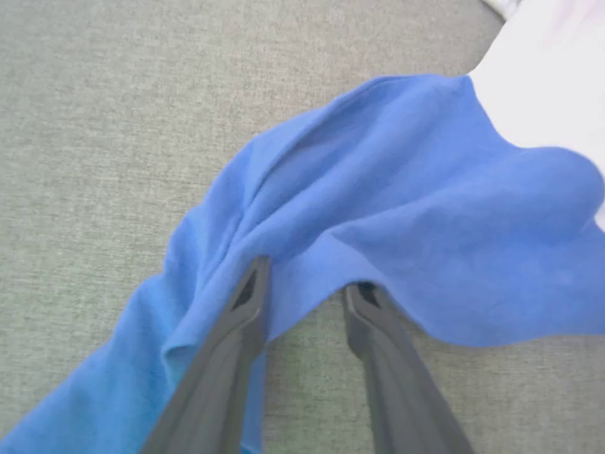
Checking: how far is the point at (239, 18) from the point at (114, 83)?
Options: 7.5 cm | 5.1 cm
7.5 cm
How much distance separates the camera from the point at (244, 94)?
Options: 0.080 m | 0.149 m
0.149 m
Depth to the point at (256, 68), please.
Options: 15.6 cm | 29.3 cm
15.6 cm
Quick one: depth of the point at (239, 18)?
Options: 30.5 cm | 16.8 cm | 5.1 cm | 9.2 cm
16.8 cm
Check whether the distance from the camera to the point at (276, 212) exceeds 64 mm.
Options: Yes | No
Yes
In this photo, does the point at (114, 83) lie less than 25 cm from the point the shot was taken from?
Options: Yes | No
Yes
